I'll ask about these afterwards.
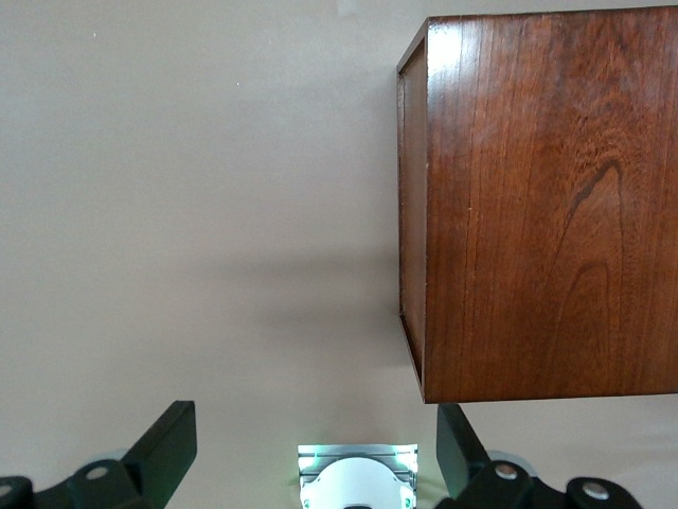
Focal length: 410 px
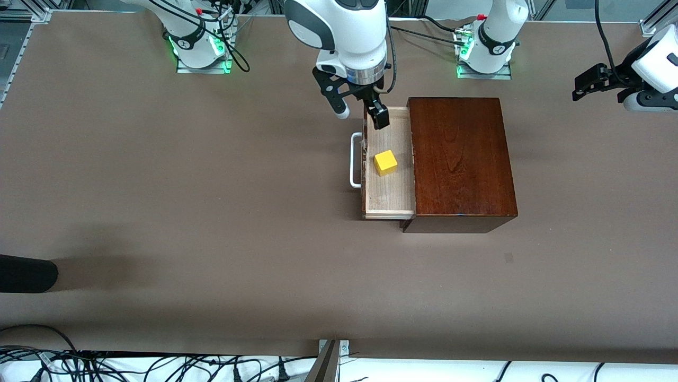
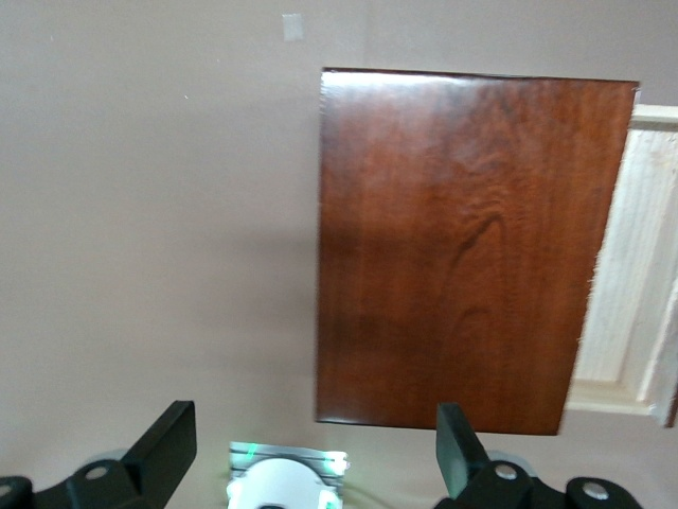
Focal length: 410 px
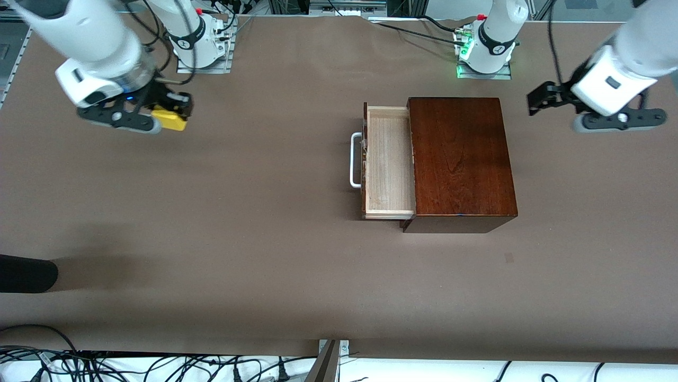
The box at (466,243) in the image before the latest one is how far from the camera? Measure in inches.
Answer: 14.6
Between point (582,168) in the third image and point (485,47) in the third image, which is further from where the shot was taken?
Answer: point (485,47) in the third image
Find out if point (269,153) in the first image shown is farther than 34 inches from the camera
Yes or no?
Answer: No.
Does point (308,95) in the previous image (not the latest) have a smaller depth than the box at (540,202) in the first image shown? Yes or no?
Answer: No.
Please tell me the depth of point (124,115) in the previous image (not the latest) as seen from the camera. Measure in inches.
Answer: 21.9
